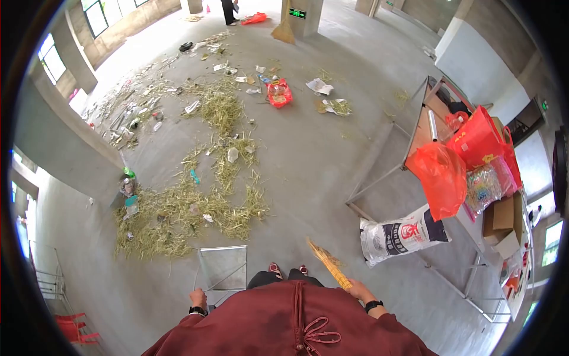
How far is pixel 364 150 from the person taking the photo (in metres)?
1.718

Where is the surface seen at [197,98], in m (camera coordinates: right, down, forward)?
(-1.074, -0.857, 1.783)

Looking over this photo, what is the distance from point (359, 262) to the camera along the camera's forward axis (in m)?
1.302

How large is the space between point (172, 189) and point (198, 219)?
40.4cm

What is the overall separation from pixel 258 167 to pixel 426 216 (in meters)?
1.338

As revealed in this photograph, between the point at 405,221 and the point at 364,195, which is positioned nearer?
the point at 405,221

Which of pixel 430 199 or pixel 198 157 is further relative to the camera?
pixel 198 157

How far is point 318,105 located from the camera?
187.2 cm

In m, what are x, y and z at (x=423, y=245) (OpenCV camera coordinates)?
(0.900, 0.490, 0.910)

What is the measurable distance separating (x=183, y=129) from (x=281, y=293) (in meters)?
1.880

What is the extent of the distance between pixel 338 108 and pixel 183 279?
2.204 metres

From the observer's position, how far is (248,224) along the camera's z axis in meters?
1.359

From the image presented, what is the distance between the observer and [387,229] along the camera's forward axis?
1123 mm

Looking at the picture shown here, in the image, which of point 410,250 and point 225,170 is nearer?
point 410,250

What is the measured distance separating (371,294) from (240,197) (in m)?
1.205

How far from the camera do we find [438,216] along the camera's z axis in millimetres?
618

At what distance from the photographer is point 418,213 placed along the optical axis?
983 millimetres

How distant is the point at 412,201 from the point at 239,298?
1896 millimetres

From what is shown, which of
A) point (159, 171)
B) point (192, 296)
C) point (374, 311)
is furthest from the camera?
point (159, 171)

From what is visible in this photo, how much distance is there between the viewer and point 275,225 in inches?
54.25

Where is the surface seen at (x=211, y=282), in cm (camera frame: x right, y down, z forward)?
(-54.4, 75.3, 100.6)

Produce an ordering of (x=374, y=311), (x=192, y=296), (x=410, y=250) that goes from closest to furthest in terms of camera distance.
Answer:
1. (x=374, y=311)
2. (x=192, y=296)
3. (x=410, y=250)

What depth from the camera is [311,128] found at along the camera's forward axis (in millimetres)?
1754
